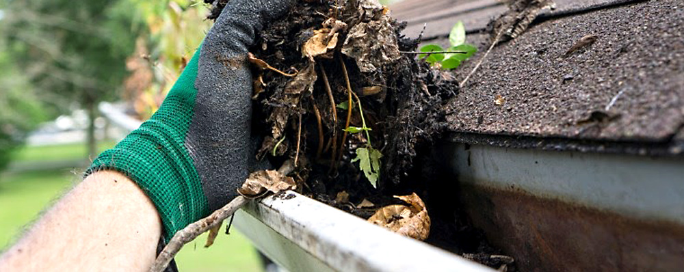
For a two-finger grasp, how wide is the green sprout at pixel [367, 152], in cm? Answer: 2.2 centimetres
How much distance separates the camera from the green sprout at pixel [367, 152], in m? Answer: 0.625 metres
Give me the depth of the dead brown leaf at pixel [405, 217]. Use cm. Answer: 58.7 centimetres
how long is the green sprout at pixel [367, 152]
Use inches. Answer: 2.8 inches
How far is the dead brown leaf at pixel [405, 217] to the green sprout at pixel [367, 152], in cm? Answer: 6.5 centimetres
